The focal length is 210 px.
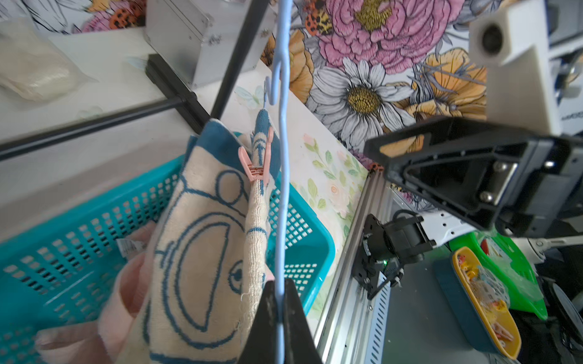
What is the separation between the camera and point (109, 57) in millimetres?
405

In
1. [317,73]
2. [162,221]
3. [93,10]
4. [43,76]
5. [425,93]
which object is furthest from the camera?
[317,73]

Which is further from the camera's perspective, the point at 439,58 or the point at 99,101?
the point at 439,58

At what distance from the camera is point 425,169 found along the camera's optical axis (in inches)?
6.51

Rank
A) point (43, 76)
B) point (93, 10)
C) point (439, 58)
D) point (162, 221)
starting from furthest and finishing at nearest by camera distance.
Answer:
point (439, 58), point (93, 10), point (43, 76), point (162, 221)

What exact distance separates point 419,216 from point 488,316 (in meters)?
0.394

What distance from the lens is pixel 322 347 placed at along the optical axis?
39.2 cm

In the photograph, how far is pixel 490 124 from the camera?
0.522ft

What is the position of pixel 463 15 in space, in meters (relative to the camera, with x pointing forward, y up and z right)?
(0.485, 0.355, 0.390)

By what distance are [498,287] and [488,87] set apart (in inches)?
27.44

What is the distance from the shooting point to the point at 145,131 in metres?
0.381

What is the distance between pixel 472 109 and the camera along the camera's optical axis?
57.1cm

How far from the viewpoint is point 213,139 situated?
295 millimetres

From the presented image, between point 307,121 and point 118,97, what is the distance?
489 mm

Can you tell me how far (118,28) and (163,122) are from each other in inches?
10.50

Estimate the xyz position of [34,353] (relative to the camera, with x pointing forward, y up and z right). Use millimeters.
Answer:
(196, -155, -248)

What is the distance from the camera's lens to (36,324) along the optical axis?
21.6cm

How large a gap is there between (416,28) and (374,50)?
0.102 meters

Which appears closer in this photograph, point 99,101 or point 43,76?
point 43,76

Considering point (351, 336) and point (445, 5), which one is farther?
point (445, 5)

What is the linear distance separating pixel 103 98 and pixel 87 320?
337 mm

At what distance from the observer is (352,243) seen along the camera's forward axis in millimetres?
545

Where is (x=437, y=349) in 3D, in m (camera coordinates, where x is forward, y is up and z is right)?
(0.541, -0.379, 0.352)
